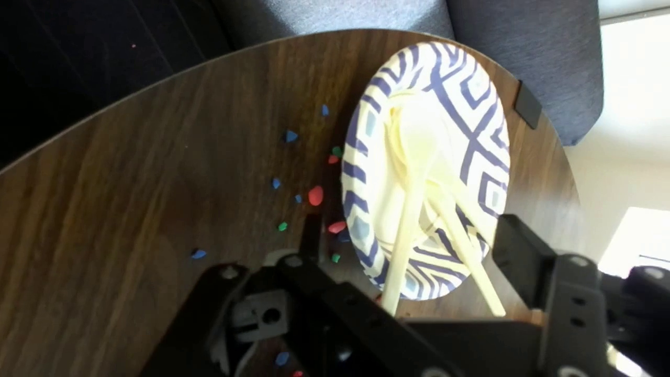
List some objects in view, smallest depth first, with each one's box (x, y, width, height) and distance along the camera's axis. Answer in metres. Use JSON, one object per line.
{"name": "red candy piece", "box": [308, 186, 15, 20], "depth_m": 0.216}
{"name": "white plastic spoon", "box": [381, 97, 58, 218], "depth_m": 0.235}
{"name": "patterned paper bowl", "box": [341, 42, 169, 258], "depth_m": 0.264}
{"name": "black rectangular object", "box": [515, 81, 27, 48], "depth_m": 0.352}
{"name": "gray upholstered chair", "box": [214, 0, 389, 145], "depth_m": 1.096}

